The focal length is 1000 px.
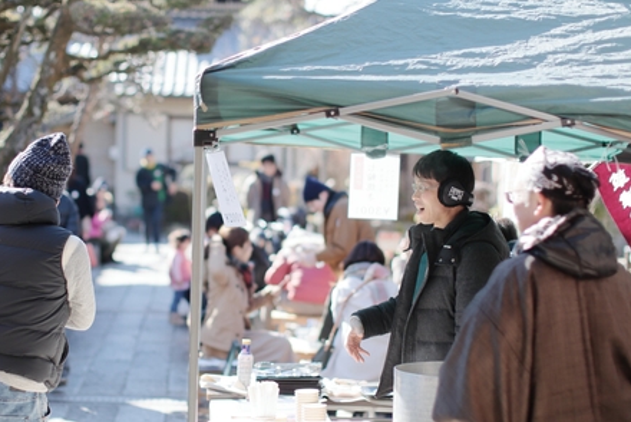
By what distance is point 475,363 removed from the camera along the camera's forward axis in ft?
9.18

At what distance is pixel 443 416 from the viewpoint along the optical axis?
281 centimetres

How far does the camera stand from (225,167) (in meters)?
4.19

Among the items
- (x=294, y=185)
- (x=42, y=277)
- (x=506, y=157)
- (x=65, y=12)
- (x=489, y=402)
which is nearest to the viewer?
(x=489, y=402)

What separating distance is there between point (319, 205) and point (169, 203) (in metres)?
12.8

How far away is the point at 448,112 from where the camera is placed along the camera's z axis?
202 inches

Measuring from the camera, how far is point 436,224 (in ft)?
13.8

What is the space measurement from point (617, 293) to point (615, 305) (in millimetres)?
35

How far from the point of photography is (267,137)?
5814 mm

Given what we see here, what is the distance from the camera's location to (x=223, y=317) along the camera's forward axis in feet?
25.1

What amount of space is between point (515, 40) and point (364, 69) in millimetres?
690

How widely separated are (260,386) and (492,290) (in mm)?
1777

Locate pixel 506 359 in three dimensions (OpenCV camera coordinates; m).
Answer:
(0.53, 0.41, 2.80)

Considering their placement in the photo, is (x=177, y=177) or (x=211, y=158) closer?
(x=211, y=158)

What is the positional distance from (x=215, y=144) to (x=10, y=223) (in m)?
0.91

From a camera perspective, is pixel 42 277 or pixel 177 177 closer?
pixel 42 277

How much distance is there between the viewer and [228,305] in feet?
25.2

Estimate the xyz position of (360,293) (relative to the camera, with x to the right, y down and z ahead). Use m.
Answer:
(0.30, 0.55, 6.69)

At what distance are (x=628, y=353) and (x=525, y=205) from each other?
1.68ft

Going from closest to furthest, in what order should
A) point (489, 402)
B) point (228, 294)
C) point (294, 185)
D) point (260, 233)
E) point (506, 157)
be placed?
point (489, 402), point (506, 157), point (228, 294), point (260, 233), point (294, 185)

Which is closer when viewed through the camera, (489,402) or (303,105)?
(489,402)

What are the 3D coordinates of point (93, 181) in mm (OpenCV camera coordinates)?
(-5884, -783, 26454)

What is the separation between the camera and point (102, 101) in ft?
69.6
